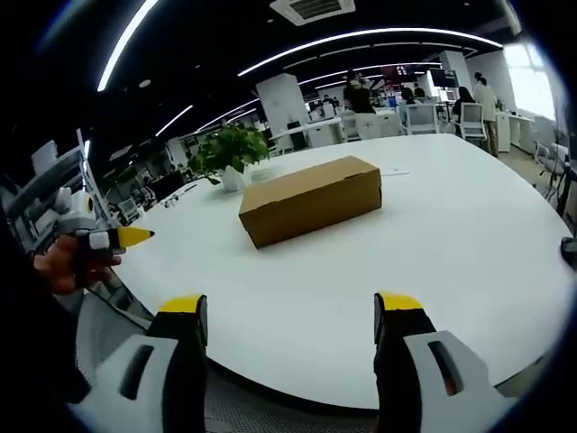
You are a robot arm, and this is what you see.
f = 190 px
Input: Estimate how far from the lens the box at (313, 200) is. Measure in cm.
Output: About 36.2 cm
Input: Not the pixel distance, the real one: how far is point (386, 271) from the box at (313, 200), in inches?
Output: About 7.4 in
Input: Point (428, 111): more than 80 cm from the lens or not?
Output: Yes
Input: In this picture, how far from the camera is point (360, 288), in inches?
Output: About 9.4 in
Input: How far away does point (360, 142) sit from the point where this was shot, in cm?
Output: About 99.1 cm
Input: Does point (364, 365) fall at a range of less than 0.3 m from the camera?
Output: Yes
